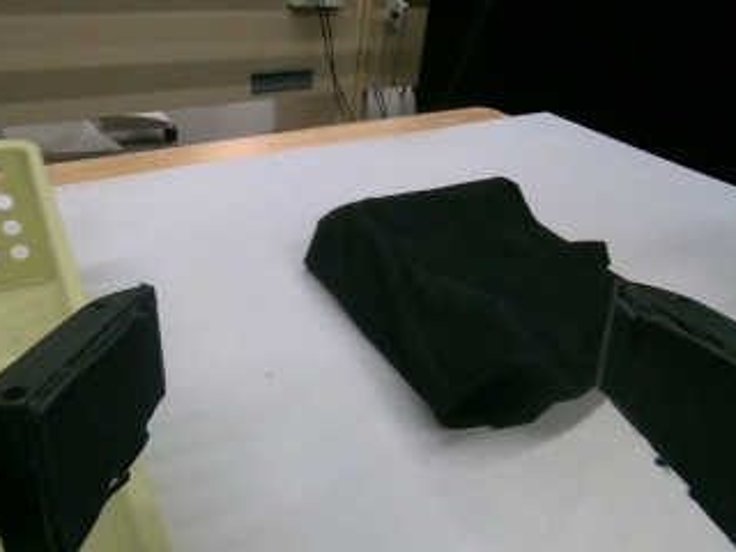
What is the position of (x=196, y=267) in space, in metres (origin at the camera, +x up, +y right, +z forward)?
(0.005, -0.110, 0.311)

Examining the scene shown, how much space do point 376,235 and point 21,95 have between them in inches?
50.34

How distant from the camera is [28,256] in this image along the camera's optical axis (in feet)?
0.879

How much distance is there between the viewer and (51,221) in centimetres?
18.8

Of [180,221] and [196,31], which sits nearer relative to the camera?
[180,221]

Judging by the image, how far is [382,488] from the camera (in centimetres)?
20.5

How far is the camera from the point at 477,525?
19.7 cm

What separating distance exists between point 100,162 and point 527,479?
0.452 metres

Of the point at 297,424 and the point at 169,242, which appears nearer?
the point at 297,424

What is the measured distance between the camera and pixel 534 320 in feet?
0.904

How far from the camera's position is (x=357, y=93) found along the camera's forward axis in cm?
169.5

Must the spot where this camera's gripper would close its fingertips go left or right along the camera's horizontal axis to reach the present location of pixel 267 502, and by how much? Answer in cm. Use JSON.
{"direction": "left", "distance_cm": 4.0}

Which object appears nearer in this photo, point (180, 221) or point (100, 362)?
point (100, 362)

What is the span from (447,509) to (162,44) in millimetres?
1403

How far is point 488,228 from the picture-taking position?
34.9 centimetres

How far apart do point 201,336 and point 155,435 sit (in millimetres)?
64

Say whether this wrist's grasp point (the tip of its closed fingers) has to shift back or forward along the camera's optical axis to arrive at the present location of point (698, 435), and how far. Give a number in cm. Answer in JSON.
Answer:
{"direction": "back", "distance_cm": 4.2}

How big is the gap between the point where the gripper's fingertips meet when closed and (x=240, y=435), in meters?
0.132

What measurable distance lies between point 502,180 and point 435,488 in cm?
24.1

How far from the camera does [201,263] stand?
316mm

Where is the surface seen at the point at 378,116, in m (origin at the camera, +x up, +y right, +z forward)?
(0.604, 0.036, 1.893)

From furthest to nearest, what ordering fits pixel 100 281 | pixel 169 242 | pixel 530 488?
pixel 169 242 → pixel 100 281 → pixel 530 488

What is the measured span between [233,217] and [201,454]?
0.203 meters

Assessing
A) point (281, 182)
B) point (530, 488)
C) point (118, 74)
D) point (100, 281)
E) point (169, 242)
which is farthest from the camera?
point (118, 74)

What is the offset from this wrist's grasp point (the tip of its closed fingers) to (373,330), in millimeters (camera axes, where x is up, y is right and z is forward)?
(-22, 2, 157)

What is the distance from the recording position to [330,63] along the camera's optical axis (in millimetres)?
1575

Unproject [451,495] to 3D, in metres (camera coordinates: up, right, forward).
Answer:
(-0.090, 0.034, 0.207)
